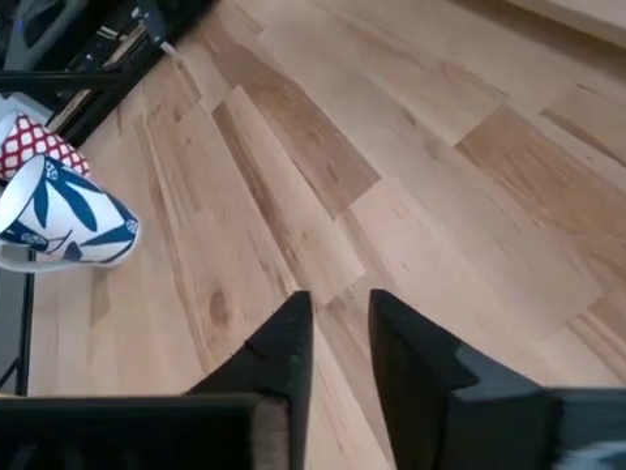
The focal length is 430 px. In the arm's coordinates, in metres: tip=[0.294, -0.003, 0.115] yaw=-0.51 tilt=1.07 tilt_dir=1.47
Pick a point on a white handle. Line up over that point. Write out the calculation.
White handle: pixel (21, 266)
Spot straight below the gripper: (483, 397)
Gap right in the picture ≈ -0.369 m
Gap up in the picture ≈ 0.146 m
Picture right, in the arm's axes = (cos(yaw), sin(yaw)) = (cos(-0.51), sin(-0.51)) = (0.873, -0.488)
Picture up, in the arm's axes = (-sin(yaw), cos(yaw)) = (0.488, 0.873)
Move = gap right × picture right + gap up × picture up = -0.369 × (0.873, -0.488) + 0.146 × (0.488, 0.873) = (-0.251, 0.308) m
New position = tip + move = (0.294, -0.003) + (-0.251, 0.308) = (0.043, 0.305) m
Distance to move = √((-0.251)² + 0.308²) = 0.397 m
Lined up to begin with (within 0.02 m)? 0.397 ≥ 0.02, so no
